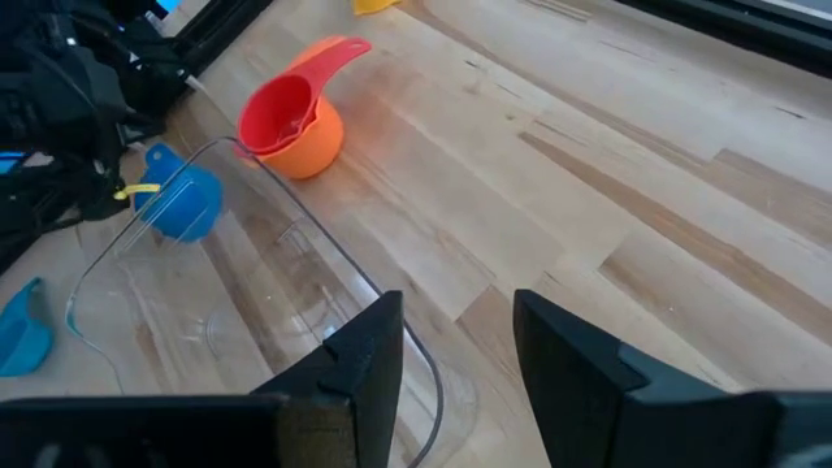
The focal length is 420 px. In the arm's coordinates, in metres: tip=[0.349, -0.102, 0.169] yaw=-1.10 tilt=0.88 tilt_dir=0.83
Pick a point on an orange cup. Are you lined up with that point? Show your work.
Orange cup: pixel (312, 147)
Going straight down, the gripper lands at: (556, 382)
Gap right in the picture ≈ -0.172 m
Gap up in the picture ≈ 0.193 m
Picture right, in the arm's axes = (cos(yaw), sin(yaw)) = (cos(-1.10), sin(-1.10)) = (0.454, -0.891)
Picture up, in the arm's axes = (-sin(yaw), cos(yaw)) = (0.891, 0.454)
Move = gap right · picture right + gap up · picture up = -0.172 · (0.454, -0.891) + 0.193 · (0.891, 0.454) = (0.094, 0.241) m
Goal = tip + move = (0.349, -0.102) + (0.094, 0.241) = (0.443, 0.139) m
Length of the move = √(0.094² + 0.241²) = 0.259 m
Lined up (within 0.02 m)? 0.259 ≥ 0.02, so no
